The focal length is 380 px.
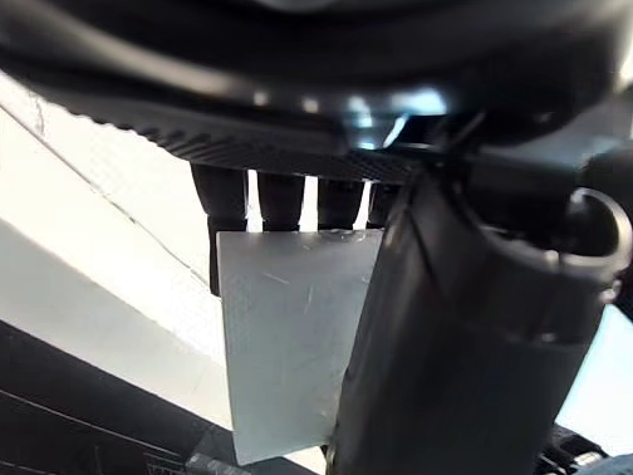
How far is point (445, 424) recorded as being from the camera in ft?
0.190

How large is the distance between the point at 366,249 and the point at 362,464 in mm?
59

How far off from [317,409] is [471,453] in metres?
0.066

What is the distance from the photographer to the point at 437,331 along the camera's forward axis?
0.054m

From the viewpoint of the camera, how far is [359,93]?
0.166 ft

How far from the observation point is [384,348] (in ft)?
0.204

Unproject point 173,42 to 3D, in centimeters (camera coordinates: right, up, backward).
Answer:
(-1.7, 2.3, -4.9)

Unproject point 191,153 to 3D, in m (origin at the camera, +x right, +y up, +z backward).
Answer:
(-0.023, 0.015, -0.075)

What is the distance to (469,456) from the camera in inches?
2.35

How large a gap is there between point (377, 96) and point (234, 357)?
0.088 meters

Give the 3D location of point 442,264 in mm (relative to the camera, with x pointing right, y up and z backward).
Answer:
(18, -4, -53)

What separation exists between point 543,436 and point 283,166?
0.228 feet

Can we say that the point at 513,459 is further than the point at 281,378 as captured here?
No

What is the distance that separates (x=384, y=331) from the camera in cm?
6.2

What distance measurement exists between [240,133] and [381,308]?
1.40 inches

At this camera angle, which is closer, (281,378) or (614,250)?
(614,250)

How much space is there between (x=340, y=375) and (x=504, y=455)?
0.062 meters

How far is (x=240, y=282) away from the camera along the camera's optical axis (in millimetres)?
110

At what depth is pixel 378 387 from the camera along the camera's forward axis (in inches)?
2.51

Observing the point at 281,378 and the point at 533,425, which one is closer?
the point at 533,425

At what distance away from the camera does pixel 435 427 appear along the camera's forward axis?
2.32 inches
